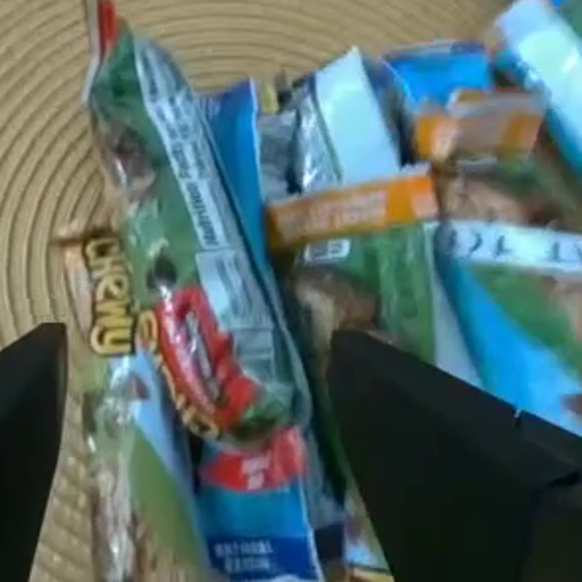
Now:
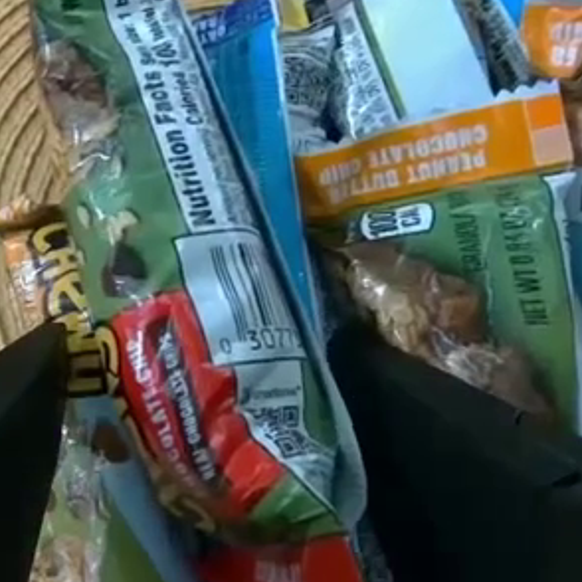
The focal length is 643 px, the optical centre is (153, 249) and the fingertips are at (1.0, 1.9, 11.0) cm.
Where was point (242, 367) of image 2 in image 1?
[237, 333]
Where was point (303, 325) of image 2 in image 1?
[274, 309]
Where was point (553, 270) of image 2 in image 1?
[423, 284]
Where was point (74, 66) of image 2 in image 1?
[123, 138]
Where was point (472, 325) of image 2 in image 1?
[371, 318]
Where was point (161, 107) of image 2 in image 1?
[182, 167]
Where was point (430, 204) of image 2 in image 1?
[349, 240]
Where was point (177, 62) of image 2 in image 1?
[191, 135]
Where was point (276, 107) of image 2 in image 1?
[253, 170]
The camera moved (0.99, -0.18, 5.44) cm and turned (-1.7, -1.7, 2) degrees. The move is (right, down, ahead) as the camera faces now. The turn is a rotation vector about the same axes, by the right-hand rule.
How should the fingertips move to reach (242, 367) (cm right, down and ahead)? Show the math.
In image 1: (237, 333)
Lens distortion: small
Corrected for the turn = (237, 333) rotated by (1.7, 1.7, -2) degrees = (259, 311)
Disparity in y = 311 - 367 = -56 px
Pixels from centre = 311 - 249 = 62 px
Depth = (focal length * move down - pixels from centre * move ahead) / disparity = (643 * (-0.18) - 62 * 5.44) / (-56) = (-115.74 - 337.28) / (-56) = -453.02 / (-56) = 8.1 cm
Right of the camera = (x - centre x) * depth / focal length = (242 - 153) * 8.1 / 643 = 1.1 cm
Down from the camera = (y - centre y) * depth / focal length = (367 - 249) * 8.1 / 643 = 1.5 cm
Offset = (right, down, depth) - fingertips = (1.1, 1.5, 8.1) - (1.0, 1.9, 11.0) = (0.1, -0.4, -2.9) cm
Between the fingers? maybe
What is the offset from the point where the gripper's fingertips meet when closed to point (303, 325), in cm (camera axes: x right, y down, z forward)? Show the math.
In image 1: (274, 309)
Lens distortion: small
Corrected for the turn = (274, 309) rotated by (1.7, 1.7, -2) degrees = (295, 286)
Disparity in y = 286 - 325 = -39 px
Pixels from centre = 286 - 249 = 37 px
Depth = (focal length * move down - pixels from centre * move ahead) / disparity = (643 * (-0.18) - 37 * 5.44) / (-39) = (-115.74 - 201.28) / (-39) = -317.02 / (-39) = 8.1 cm
Right of the camera = (x - centre x) * depth / focal length = (303 - 153) * 8.1 / 643 = 1.9 cm
Down from the camera = (y - centre y) * depth / focal length = (325 - 249) * 8.1 / 643 = 1.0 cm
Offset = (right, down, depth) - fingertips = (1.9, 1.0, 8.1) - (1.0, 1.9, 11.0) = (0.9, -0.9, -2.9) cm
Between the fingers? no
